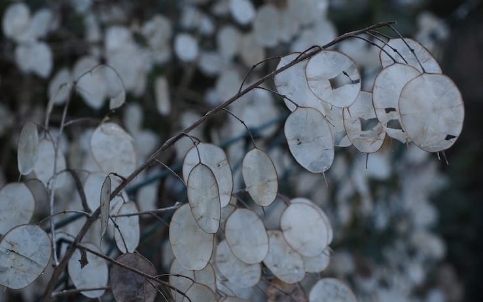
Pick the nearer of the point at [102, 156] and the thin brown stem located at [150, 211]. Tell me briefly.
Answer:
That's the thin brown stem located at [150, 211].
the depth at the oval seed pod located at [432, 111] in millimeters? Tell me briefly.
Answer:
475mm.
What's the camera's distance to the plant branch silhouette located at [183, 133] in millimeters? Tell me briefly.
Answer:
It's about 507mm away.
